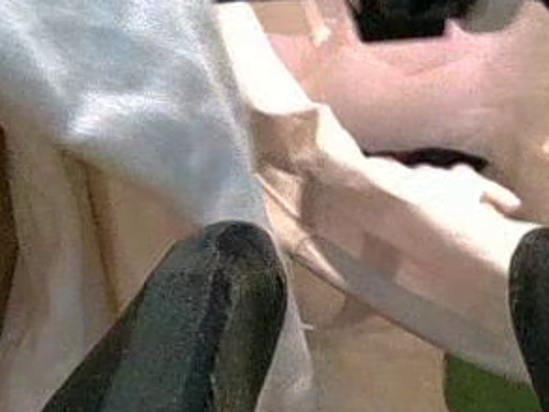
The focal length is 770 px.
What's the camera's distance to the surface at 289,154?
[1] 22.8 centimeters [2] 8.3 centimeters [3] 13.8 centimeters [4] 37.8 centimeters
4
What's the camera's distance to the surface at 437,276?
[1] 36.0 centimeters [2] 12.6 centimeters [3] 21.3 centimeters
1
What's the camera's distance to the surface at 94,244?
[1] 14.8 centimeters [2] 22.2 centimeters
2
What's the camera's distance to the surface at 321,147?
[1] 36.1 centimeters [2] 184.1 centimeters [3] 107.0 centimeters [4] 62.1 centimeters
1
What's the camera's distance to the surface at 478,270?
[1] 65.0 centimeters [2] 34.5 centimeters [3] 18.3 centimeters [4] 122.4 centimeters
2
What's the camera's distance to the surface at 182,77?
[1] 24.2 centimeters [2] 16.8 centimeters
2
